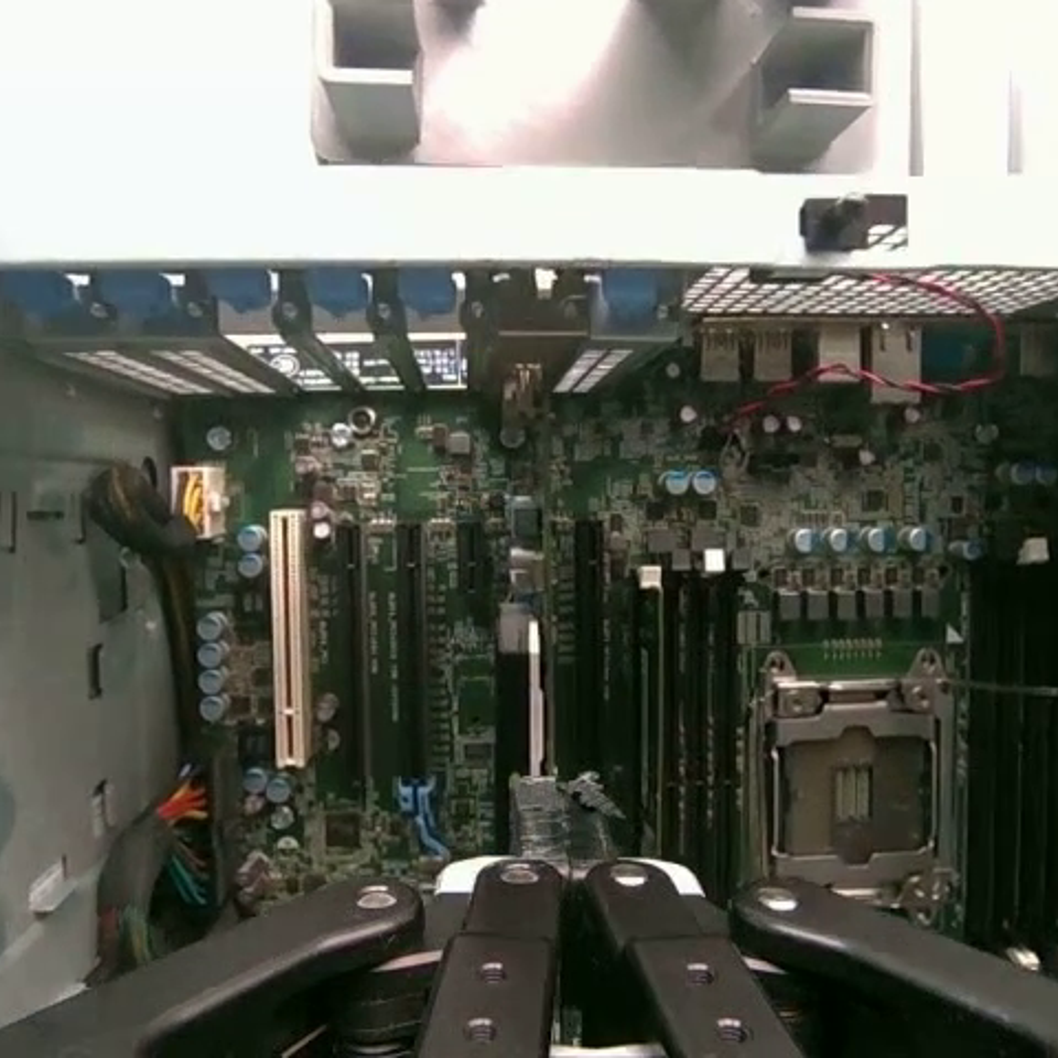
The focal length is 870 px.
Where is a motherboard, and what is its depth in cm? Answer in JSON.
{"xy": [679, 596], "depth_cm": 30.0}
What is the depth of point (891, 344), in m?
0.276
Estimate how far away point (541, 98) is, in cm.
31.2
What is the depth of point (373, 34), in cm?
27.9
